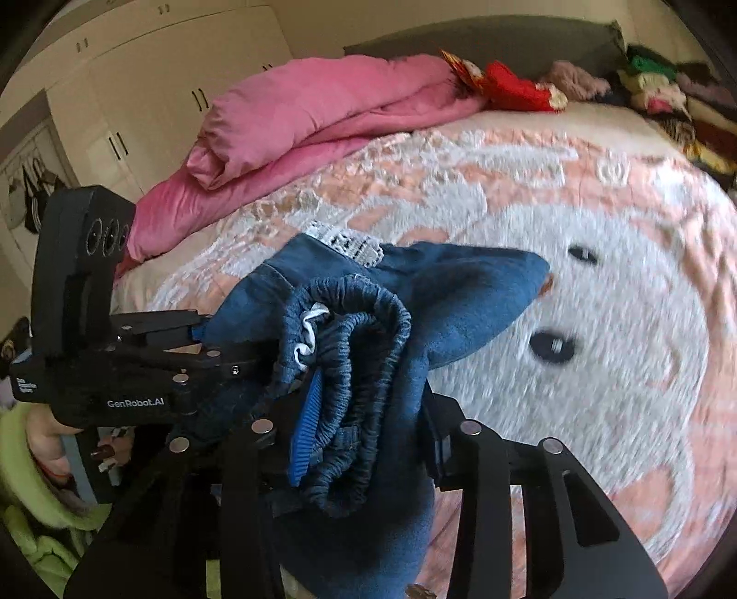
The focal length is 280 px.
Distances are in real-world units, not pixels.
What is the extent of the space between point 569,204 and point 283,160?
596 millimetres

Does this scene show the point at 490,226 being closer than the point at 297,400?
No

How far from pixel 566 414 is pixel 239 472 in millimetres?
154

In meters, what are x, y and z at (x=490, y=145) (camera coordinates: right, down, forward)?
(0.235, -0.297, 0.435)

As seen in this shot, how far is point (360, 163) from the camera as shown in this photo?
480 millimetres

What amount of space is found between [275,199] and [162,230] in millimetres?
355

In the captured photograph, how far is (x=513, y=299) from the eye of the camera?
0.399ft

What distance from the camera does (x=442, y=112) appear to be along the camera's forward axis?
700 mm

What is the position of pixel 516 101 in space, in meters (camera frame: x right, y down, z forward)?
(0.512, -0.683, 0.673)

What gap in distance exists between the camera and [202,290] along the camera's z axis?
342 mm

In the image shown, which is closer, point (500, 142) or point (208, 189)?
point (500, 142)

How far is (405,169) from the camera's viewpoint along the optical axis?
16.46 inches

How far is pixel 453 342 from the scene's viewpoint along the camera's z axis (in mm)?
114

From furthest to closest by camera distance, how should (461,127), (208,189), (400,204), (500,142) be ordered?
1. (461,127)
2. (208,189)
3. (500,142)
4. (400,204)

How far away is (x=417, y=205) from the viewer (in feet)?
1.051

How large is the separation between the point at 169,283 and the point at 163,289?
16mm

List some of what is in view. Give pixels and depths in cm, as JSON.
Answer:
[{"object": "gathered elastic waistband", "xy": [350, 323], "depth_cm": 11.1}, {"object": "white drawstring", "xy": [309, 337], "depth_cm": 11.1}, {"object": "peach-and-white textured bedspread", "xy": [576, 240], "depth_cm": 20.6}]

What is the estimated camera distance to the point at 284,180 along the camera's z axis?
624mm
